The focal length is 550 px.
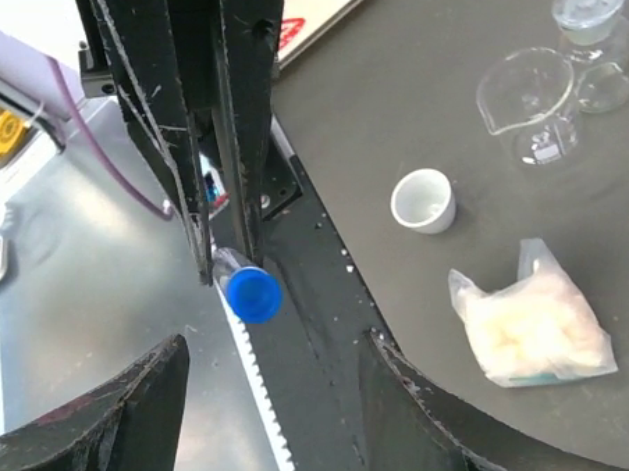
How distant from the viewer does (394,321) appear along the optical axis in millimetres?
420

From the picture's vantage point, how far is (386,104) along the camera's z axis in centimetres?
50.5

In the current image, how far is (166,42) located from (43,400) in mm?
569

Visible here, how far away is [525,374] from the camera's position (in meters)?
0.34

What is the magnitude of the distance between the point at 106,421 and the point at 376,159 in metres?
0.42

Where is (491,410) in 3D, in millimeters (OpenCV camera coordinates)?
(118, 117, 360)

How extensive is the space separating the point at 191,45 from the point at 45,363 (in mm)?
558

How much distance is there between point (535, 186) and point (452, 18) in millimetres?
189

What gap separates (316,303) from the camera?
1.507 ft

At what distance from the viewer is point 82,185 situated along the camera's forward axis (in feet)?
2.38

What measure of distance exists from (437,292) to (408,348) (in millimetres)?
47

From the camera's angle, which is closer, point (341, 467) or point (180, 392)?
point (180, 392)

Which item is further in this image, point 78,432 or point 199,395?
point 199,395

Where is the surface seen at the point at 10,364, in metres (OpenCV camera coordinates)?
(-0.385, 0.163, 0.658)

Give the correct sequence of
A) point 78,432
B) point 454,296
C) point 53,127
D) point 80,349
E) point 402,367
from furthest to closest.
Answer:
point 53,127 > point 80,349 > point 454,296 > point 402,367 > point 78,432

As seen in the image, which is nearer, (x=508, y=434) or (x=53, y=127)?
(x=508, y=434)

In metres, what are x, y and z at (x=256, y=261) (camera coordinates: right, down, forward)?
(-0.021, 0.009, 0.193)

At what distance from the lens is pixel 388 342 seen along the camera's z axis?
1.358ft

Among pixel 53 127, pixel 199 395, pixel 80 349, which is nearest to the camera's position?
pixel 199 395

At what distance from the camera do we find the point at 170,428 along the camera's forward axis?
0.393 ft

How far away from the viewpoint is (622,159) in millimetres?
379

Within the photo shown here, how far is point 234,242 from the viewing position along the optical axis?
532mm

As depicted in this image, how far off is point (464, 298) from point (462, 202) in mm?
95
